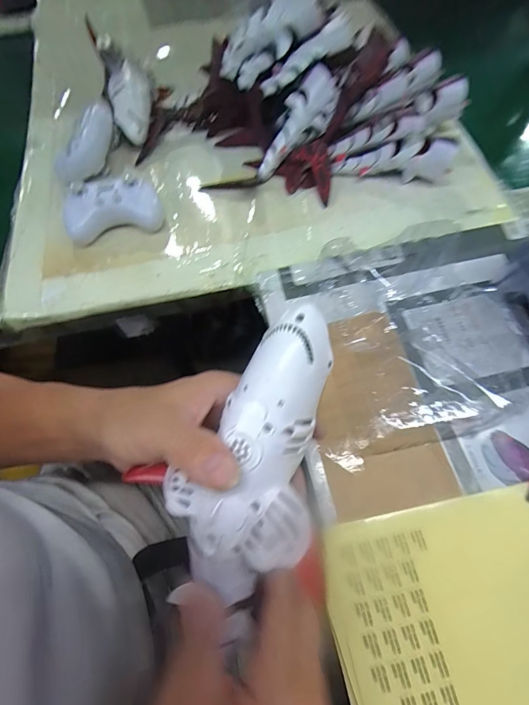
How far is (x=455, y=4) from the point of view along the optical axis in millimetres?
684

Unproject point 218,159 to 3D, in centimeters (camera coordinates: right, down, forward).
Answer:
(-6.5, -27.5, 50.6)

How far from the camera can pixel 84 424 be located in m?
0.240

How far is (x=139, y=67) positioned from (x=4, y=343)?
424 mm

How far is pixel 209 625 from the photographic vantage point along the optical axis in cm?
21.0

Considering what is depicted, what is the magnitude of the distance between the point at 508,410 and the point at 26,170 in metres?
0.705

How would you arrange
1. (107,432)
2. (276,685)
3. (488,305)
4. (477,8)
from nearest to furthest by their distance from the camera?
(276,685), (107,432), (488,305), (477,8)

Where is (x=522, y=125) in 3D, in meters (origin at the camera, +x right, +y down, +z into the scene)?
(0.755, -0.665, 1.040)

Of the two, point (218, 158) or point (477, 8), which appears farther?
point (477, 8)

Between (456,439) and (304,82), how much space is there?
448mm

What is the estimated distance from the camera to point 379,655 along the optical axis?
26.3 cm

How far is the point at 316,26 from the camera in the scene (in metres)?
0.432

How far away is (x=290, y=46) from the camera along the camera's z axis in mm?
437

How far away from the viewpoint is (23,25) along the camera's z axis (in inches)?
25.21

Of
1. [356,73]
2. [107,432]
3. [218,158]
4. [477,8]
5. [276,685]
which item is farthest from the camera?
[477,8]

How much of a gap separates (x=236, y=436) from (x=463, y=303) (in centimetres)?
31.6

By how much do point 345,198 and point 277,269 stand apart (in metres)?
0.142

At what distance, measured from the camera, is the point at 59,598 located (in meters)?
0.239

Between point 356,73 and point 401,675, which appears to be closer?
point 401,675

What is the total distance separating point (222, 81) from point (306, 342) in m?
0.427

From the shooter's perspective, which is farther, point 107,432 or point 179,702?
point 107,432

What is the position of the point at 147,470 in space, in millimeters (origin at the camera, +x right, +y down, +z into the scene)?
(-76, 77, 231)

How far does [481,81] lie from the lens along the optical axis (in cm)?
89.4
